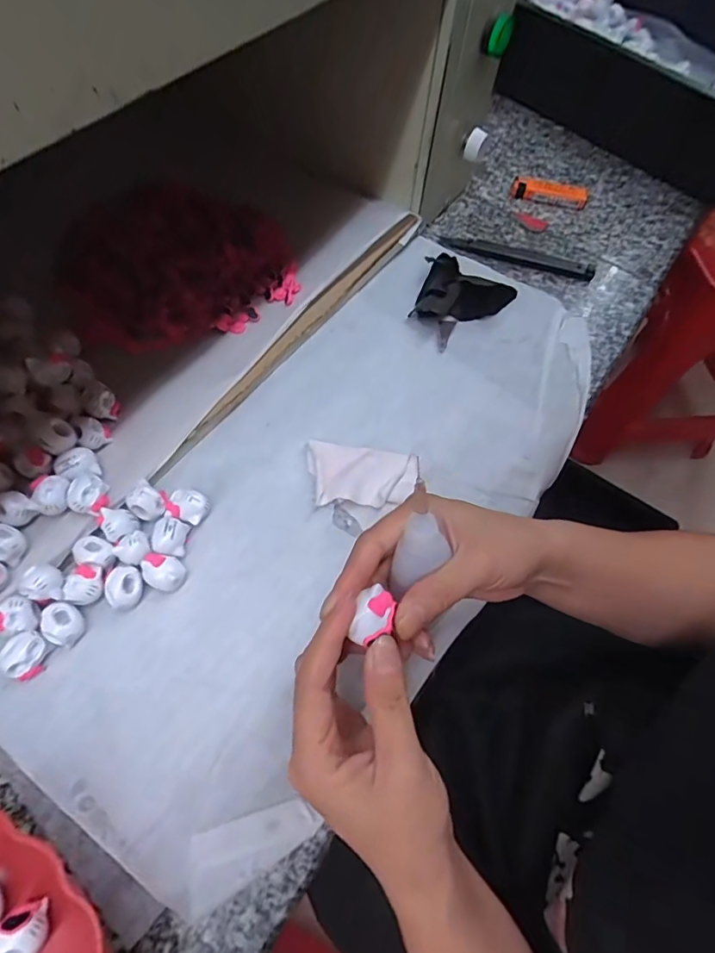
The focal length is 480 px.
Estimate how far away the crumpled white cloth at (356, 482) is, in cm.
34.9
